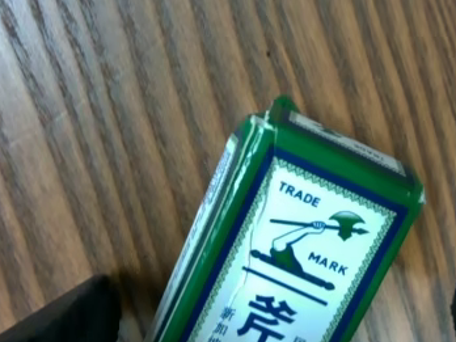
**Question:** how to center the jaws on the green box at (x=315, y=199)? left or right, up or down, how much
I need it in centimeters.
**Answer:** 0.6 centimetres to the right, then 2.7 centimetres up

